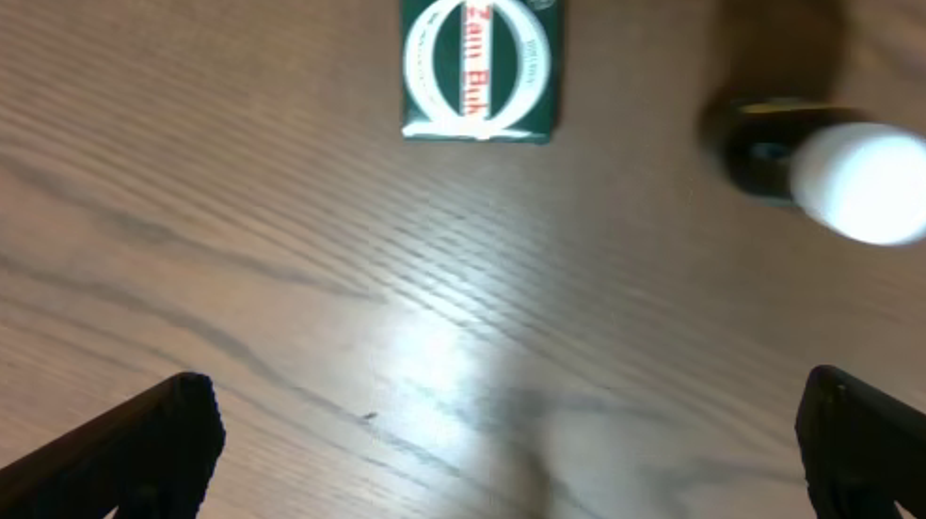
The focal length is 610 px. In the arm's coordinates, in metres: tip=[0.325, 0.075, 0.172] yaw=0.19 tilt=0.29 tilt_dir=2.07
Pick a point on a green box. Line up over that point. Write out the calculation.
Green box: pixel (482, 32)
Going straight down, the gripper lands at: (528, 188)
Error right in the image: about -0.019 m
Error up in the image: about 0.067 m
Image right, in the arm's axes = (cos(yaw), sin(yaw)) = (cos(0.19), sin(0.19)) = (0.982, 0.189)
Image up, in the arm's axes = (-sin(yaw), cos(yaw)) = (-0.189, 0.982)
Move = error right * image right + error up * image up = -0.019 * (0.982, 0.189) + 0.067 * (-0.189, 0.982) = (-0.031, 0.062) m
New position = tip + move = (0.325, 0.075) + (-0.031, 0.062) = (0.294, 0.137) m
Distance to move = sqrt((-0.031)^2 + 0.062^2) = 0.069 m
Lined up already (within 0.02 m)? 0.069 >= 0.02, so no
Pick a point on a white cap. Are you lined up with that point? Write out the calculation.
White cap: pixel (872, 173)
Going straight down, the gripper lands at: (528, 188)
Error right in the image: about 0.089 m
Error up in the image: about 0.028 m
Image right, in the arm's axes = (cos(yaw), sin(yaw)) = (cos(0.19), sin(0.19)) = (0.982, 0.189)
Image up, in the arm's axes = (-sin(yaw), cos(yaw)) = (-0.189, 0.982)
Move = error right * image right + error up * image up = 0.089 * (0.982, 0.189) + 0.028 * (-0.189, 0.982) = (0.082, 0.044) m
New position = tip + move = (0.325, 0.075) + (0.082, 0.044) = (0.407, 0.119) m
Distance to move = sqrt(0.082^2 + 0.044^2) = 0.093 m
Lined up (within 0.02 m)? 0.093 >= 0.02, so no
